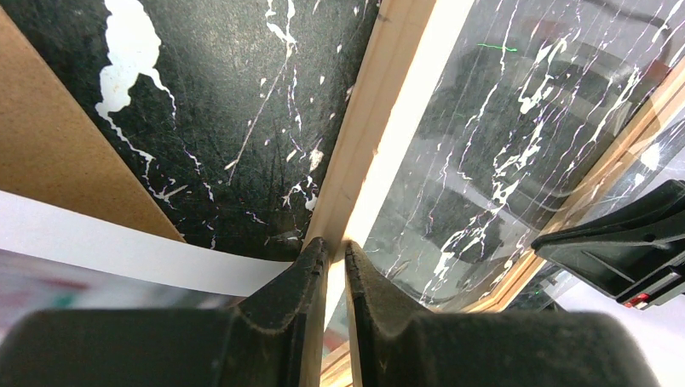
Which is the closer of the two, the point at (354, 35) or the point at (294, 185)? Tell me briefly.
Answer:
I'd say the point at (354, 35).
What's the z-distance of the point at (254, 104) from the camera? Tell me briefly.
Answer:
The camera is 10.7 cm from the point at (254, 104).
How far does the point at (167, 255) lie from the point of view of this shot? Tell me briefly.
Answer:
Somewhere near 10.0 cm.
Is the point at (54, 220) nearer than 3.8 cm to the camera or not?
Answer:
No.
